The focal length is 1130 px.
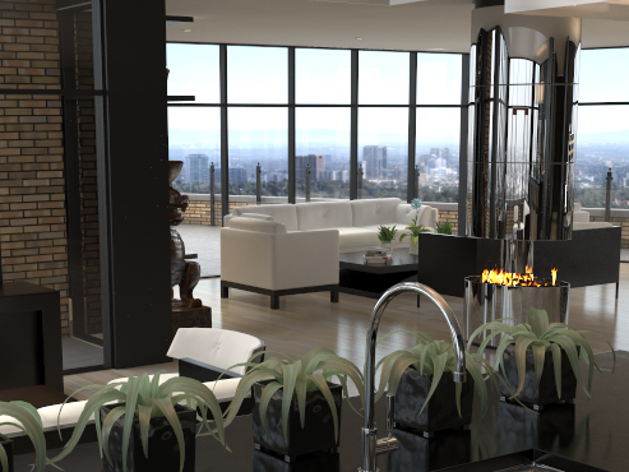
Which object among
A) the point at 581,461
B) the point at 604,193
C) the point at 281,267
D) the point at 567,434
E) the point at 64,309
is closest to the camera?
the point at 581,461

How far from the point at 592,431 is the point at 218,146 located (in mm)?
11068

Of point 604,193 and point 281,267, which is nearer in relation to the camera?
point 281,267

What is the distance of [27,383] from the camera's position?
23.7 feet

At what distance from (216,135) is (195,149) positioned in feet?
1.06

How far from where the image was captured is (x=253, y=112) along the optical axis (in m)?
13.7

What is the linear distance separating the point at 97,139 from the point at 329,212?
6157mm

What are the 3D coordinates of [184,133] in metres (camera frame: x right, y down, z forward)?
(-1.52, -1.18, 13.17)

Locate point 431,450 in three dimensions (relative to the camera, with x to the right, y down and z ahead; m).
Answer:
(0.26, 0.48, 2.49)

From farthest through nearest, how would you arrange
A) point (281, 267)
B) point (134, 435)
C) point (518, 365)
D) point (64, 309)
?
point (281, 267) > point (64, 309) > point (518, 365) > point (134, 435)

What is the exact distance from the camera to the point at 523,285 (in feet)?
29.8

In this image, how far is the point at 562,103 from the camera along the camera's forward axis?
8758mm

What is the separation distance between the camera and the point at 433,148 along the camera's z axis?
50.9 ft

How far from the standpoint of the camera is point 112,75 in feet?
26.6

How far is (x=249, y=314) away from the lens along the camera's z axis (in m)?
10.8

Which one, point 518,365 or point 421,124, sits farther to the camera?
point 421,124

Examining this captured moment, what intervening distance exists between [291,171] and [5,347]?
24.1 ft

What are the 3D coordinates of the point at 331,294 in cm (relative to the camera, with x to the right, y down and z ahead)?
(17, 60, 1156)

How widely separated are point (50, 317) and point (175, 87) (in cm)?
626

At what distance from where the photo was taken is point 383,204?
14.6m

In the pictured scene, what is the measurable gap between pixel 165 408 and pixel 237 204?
38.0 ft

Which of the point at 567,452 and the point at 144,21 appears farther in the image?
the point at 144,21

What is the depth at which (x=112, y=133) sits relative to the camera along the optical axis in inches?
321
